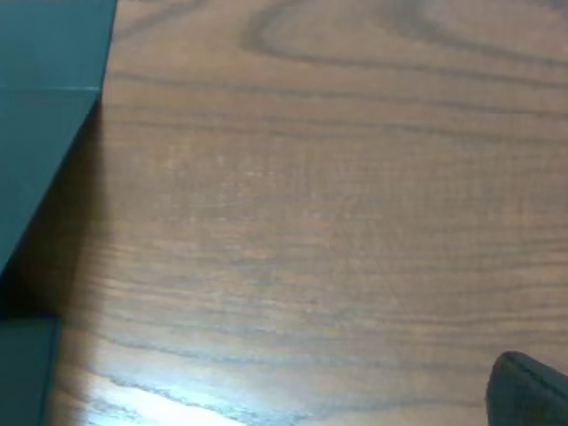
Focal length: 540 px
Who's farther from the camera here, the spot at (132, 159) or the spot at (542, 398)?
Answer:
The spot at (132, 159)
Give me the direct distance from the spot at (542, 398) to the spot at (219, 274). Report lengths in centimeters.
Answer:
Roughly 27 cm
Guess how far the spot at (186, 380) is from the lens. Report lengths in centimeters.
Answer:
Roughly 34 cm
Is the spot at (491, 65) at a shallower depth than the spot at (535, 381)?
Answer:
No
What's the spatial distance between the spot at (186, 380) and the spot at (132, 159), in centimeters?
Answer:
Roughly 15 cm
